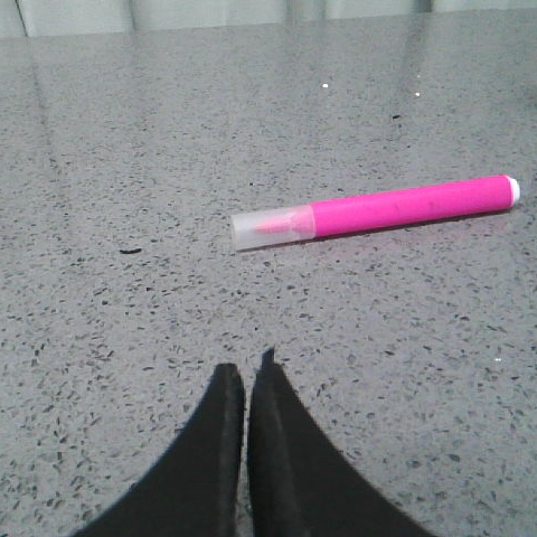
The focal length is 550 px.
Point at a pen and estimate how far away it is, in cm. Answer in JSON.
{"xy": [382, 212], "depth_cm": 23.6}
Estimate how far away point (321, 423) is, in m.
0.163
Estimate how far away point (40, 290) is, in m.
0.220
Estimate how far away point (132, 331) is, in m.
0.198
